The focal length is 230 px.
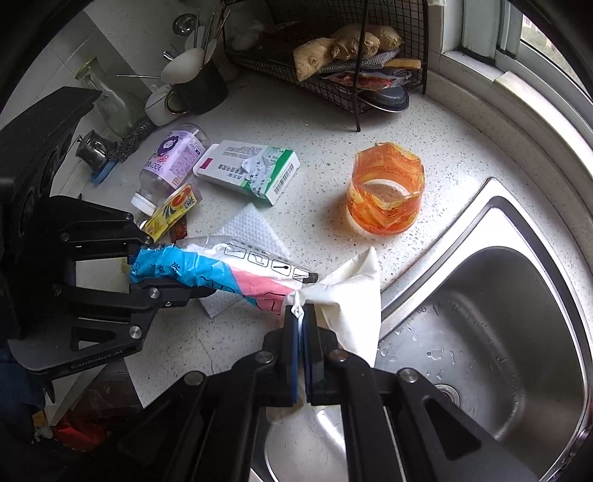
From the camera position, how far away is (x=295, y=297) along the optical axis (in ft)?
0.398

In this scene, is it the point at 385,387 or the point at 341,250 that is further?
the point at 341,250

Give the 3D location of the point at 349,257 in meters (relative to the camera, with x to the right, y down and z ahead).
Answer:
(0.043, 0.005, 0.189)

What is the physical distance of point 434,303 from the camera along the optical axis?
1.055 feet

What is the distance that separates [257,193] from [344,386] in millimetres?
181

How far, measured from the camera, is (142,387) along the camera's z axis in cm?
19.2

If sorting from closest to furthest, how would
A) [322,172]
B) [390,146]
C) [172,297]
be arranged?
[172,297] → [390,146] → [322,172]

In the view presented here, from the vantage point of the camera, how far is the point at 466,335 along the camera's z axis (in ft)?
0.934

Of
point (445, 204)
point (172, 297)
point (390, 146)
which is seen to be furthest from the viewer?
point (445, 204)

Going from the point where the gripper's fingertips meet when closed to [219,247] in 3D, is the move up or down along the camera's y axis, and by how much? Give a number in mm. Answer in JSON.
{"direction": "up", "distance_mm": 39}

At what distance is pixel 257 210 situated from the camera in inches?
8.50

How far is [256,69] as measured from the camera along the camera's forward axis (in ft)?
1.016

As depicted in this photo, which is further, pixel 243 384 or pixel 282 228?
pixel 282 228

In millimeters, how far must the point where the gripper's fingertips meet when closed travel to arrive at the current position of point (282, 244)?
90

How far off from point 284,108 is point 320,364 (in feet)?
1.061

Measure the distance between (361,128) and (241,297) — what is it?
0.764 ft

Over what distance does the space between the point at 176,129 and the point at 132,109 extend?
0.315 meters

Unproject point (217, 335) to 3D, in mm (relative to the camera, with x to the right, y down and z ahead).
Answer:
(-77, 79, 193)

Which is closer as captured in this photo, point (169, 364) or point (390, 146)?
point (390, 146)

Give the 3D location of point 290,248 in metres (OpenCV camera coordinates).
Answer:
(-0.007, -0.003, 0.205)

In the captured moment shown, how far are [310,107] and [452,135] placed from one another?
0.194 meters

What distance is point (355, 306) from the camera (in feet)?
0.394

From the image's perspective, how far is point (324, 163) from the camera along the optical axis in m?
0.228

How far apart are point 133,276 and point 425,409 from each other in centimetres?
16.4

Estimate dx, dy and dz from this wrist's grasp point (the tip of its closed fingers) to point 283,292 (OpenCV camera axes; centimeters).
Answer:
(-1.0, -1.1, 0.7)

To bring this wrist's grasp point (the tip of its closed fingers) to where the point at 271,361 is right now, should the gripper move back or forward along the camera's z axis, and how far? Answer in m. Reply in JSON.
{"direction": "back", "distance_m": 0.053}

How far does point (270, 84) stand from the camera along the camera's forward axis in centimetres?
31.9
